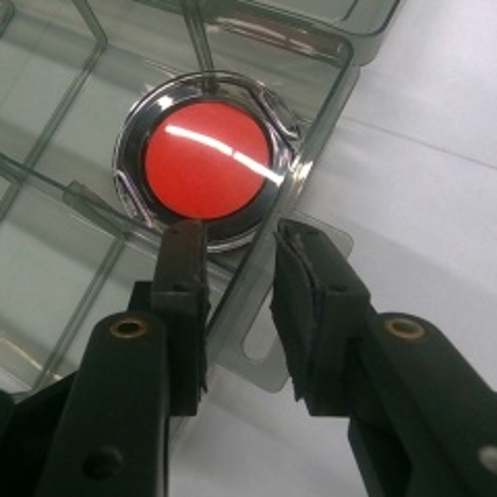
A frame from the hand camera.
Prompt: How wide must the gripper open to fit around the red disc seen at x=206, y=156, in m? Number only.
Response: 0.039

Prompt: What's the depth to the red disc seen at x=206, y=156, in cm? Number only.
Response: 14.2

